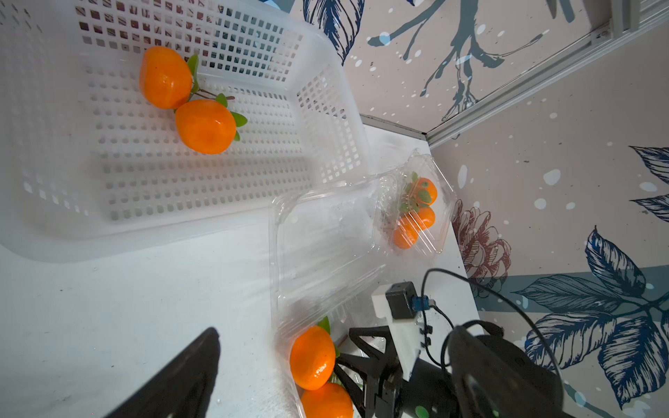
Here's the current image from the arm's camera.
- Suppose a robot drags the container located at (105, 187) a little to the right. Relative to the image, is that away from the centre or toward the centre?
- Toward the centre
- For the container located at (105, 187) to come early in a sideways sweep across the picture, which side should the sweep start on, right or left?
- Left
